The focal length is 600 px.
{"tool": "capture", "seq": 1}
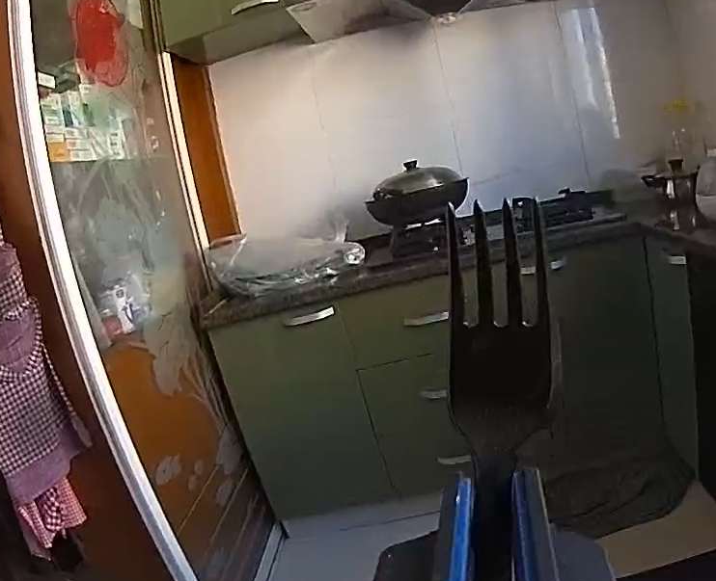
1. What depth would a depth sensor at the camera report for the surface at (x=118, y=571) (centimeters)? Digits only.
129
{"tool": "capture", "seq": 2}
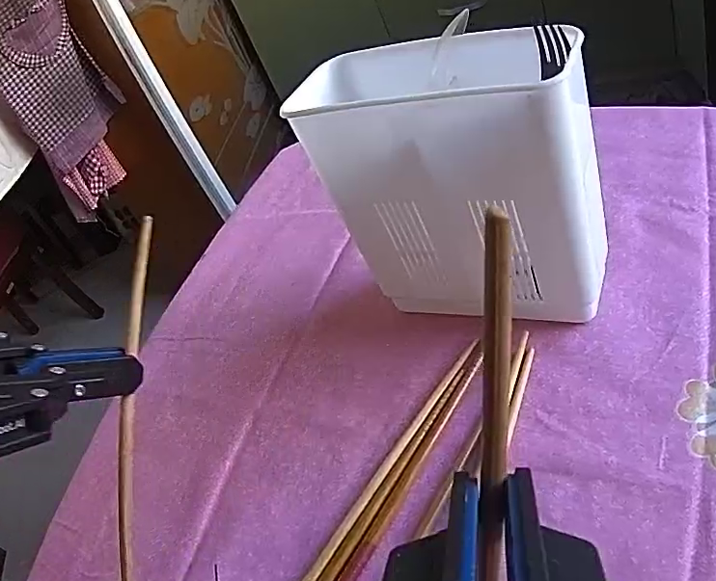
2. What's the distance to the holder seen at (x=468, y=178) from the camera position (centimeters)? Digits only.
27
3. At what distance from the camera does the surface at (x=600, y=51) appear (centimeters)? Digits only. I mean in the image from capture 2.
166
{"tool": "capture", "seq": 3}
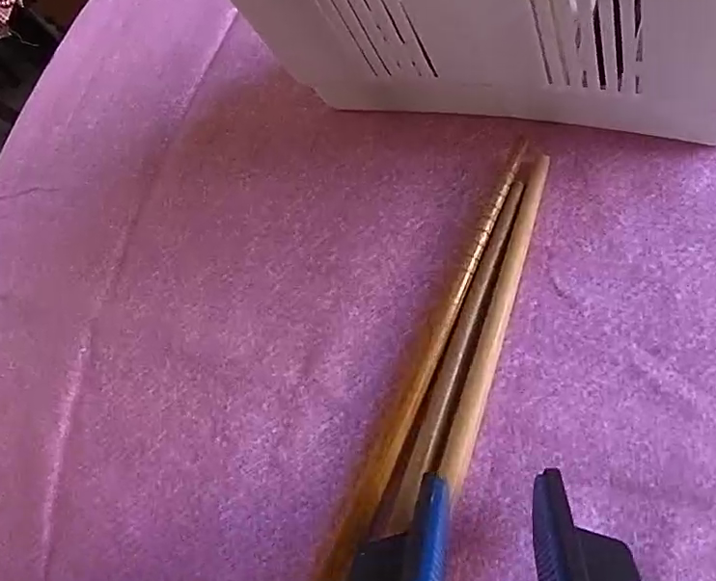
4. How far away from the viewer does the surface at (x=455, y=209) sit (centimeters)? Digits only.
16
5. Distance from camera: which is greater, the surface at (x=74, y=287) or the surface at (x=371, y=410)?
surface at (x=74, y=287)
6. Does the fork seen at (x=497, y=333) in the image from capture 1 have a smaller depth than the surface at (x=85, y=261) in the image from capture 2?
Yes
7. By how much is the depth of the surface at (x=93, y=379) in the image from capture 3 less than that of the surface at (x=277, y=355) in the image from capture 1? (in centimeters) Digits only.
150
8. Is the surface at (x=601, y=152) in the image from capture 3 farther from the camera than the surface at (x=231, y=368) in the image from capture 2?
No
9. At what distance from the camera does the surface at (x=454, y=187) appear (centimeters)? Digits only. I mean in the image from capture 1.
174
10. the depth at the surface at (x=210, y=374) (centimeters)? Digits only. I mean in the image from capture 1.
173
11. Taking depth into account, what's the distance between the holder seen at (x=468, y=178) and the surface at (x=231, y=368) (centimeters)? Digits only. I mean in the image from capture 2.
23
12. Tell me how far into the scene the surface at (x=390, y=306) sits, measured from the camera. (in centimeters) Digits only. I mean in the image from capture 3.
16
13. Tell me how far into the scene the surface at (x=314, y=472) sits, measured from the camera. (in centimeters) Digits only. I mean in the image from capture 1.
179
